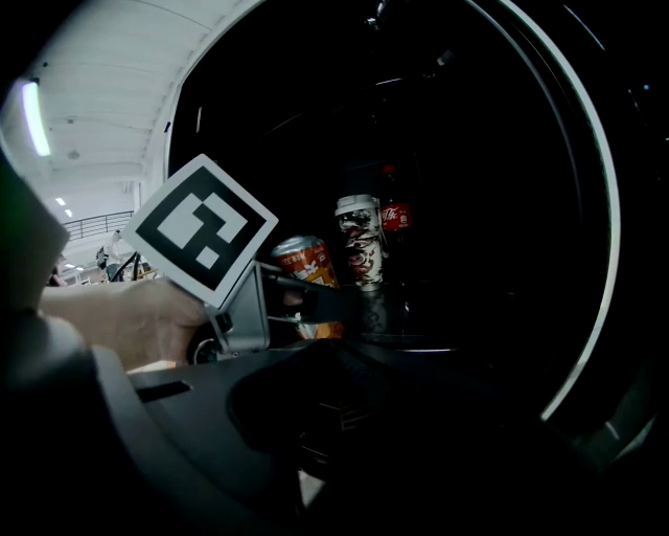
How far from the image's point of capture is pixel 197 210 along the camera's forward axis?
0.062 m

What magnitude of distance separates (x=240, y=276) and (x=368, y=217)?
0.249 meters

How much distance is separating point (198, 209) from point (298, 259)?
8.6 cm

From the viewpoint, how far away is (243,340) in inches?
3.03

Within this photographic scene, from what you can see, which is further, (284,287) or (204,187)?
(284,287)

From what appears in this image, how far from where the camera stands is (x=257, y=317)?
0.273ft

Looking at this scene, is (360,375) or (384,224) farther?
(384,224)

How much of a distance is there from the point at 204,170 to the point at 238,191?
0.076 feet

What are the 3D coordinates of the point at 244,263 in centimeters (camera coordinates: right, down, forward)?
(-4.8, -0.1, 7.8)

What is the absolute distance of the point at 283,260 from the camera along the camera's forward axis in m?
0.137

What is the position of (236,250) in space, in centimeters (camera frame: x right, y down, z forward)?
(-5.2, -0.8, 7.5)

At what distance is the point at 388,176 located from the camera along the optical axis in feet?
0.895

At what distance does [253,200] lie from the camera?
0.083 meters

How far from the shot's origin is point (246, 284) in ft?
0.266

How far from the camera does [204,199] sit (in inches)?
2.53

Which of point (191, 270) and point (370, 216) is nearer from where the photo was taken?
point (191, 270)

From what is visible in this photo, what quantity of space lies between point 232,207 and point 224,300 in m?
0.050
